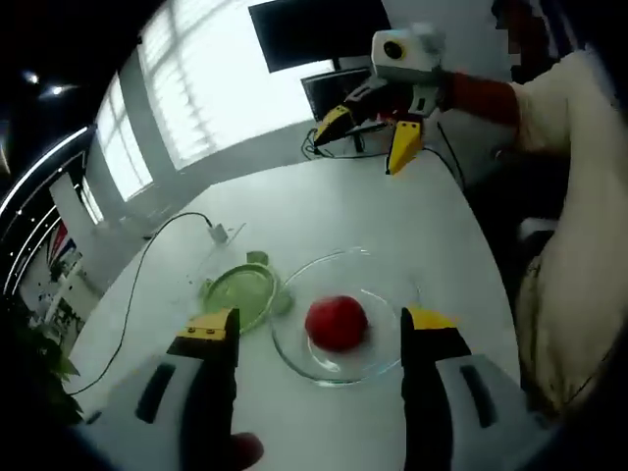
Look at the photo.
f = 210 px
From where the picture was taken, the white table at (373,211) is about 43.4 centimeters away.
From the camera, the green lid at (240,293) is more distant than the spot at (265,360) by 11.5 centimeters.
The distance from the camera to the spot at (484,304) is 19.1 centimeters.
